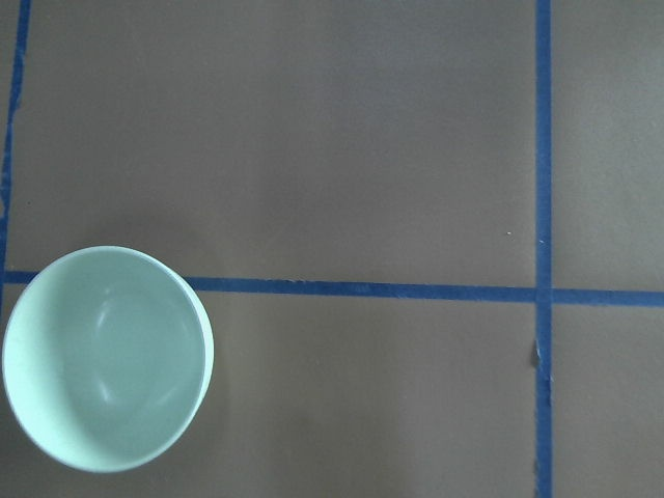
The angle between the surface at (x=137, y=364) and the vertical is 87 degrees.
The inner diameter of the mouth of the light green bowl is 131mm.
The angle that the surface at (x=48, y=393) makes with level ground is 71 degrees.
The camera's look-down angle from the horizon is 82 degrees.
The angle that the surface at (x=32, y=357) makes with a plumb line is 23 degrees.
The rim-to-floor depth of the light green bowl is 49mm.
